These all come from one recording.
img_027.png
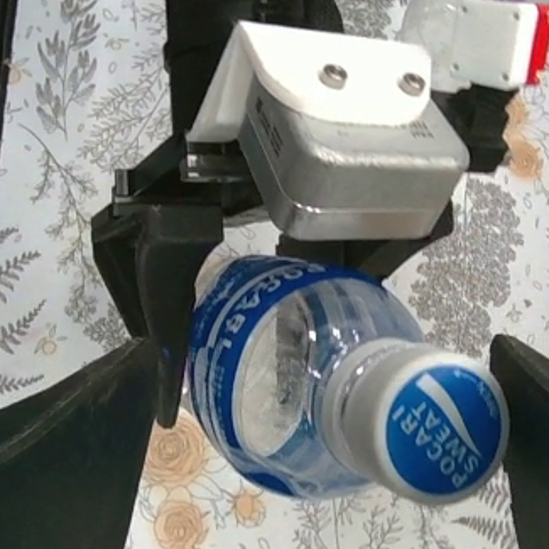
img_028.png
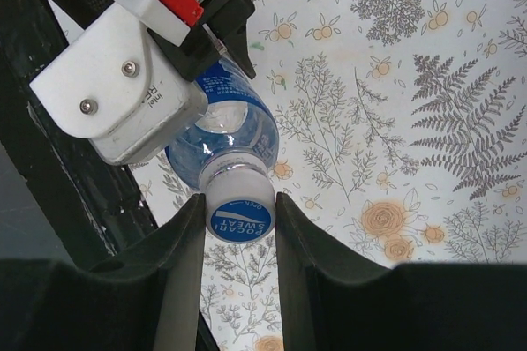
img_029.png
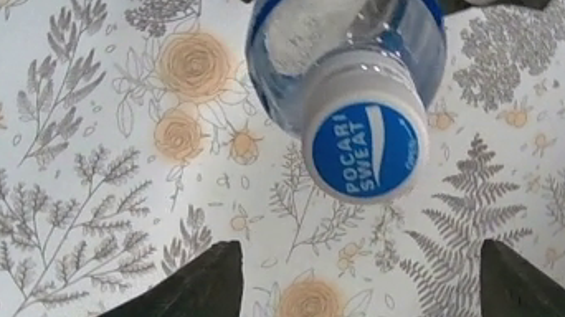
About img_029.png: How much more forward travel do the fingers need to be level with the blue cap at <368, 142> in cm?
around 2.0 centimeters
